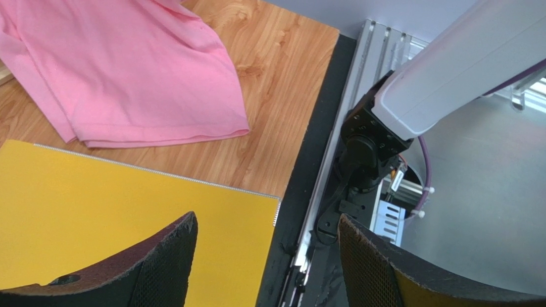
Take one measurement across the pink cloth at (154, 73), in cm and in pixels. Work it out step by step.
Physical size ≈ 29.1 cm
Endpoints: (13, 73), (235, 73)
Size in the image = 235 - 13 = 222 px
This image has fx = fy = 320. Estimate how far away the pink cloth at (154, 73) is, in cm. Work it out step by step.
Distance = focal length · physical size / size in the image = 320 · 29.1 / 222 = 41.9 cm
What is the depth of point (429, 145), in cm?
49.7
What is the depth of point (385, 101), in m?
0.302
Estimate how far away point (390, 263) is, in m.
0.090
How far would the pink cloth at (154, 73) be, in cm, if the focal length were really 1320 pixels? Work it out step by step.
Distance = focal length · physical size / size in the image = 1320 · 29.1 / 222 = 173.0 cm
